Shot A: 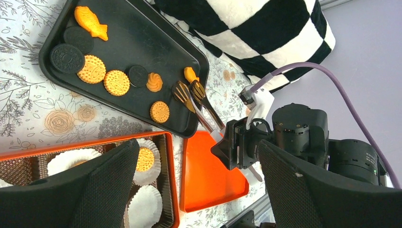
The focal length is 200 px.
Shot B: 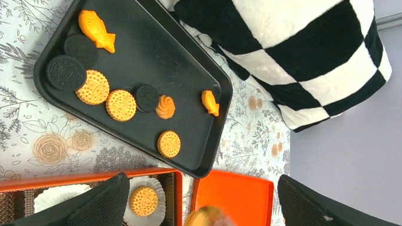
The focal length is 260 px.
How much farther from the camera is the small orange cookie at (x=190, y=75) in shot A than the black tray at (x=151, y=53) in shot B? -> 85 millimetres
